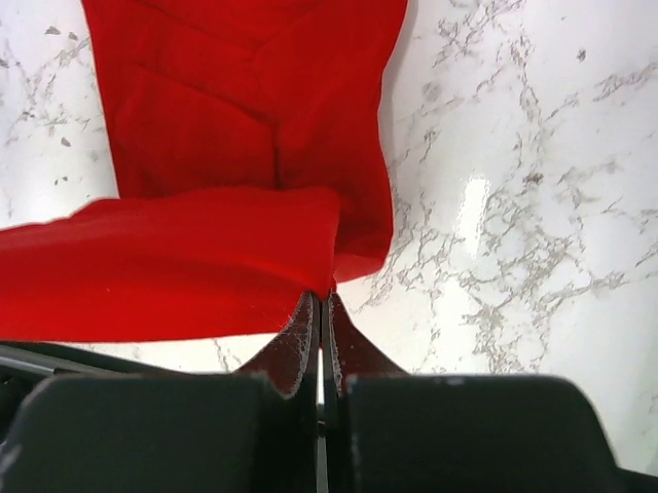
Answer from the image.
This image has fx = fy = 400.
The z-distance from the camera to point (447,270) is 12.5in.
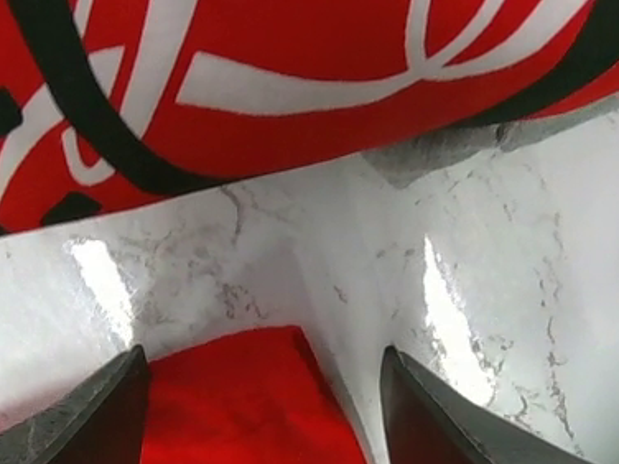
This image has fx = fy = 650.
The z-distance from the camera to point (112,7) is 3.1in.
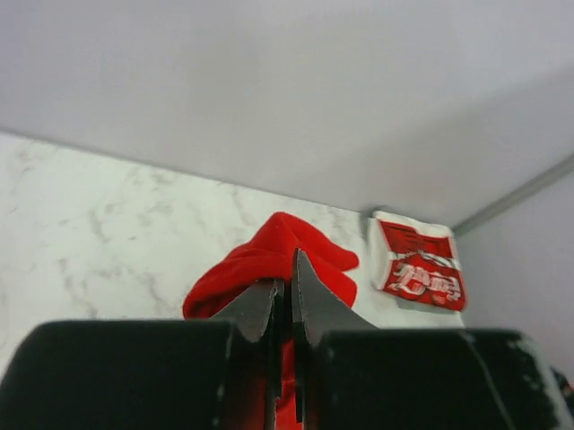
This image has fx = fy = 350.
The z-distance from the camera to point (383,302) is 32.1in.
